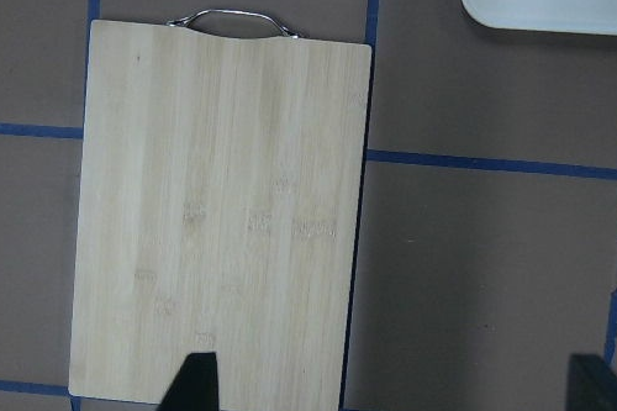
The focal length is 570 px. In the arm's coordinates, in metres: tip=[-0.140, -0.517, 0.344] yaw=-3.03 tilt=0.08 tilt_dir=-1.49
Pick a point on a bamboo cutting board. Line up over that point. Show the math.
Bamboo cutting board: pixel (222, 149)
Spot straight below the gripper: (359, 219)
Error right in the picture: about -0.118 m
Error up in the picture: about 0.066 m
Picture right, in the arm's axes = (cos(yaw), sin(yaw)) = (cos(-3.03), sin(-3.03)) = (-0.994, -0.111)
Picture up, in the arm's axes = (-sin(yaw), cos(yaw)) = (0.111, -0.994)
Move = error right * picture right + error up * picture up = -0.118 * (-0.994, -0.111) + 0.066 * (0.111, -0.994) = (0.125, -0.053) m
Target = tip + move = (-0.140, -0.517) + (0.125, -0.053) = (-0.015, -0.570) m
Distance to move = sqrt(0.125^2 + (-0.053)^2) = 0.136 m
Already lined up (within 0.02 m)? 0.136 >= 0.02, so no
